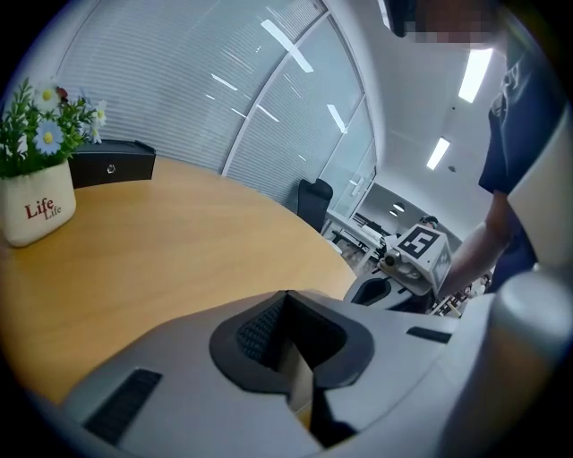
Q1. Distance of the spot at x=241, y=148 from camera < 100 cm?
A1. yes

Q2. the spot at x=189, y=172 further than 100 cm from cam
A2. no

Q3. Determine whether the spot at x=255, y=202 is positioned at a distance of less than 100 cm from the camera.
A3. yes

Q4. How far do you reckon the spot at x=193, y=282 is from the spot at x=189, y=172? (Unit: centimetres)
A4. 56.3

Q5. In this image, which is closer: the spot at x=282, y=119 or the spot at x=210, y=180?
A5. spot at x=210, y=180

